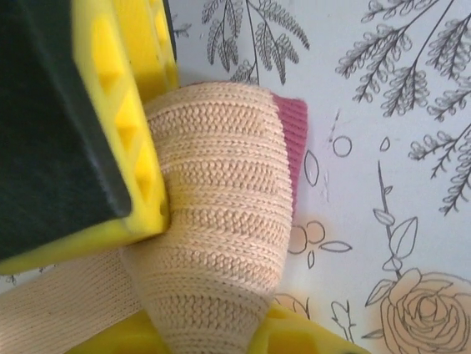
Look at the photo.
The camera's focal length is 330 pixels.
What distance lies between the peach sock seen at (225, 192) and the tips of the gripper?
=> 1.6 inches
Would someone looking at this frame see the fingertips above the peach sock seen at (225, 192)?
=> no
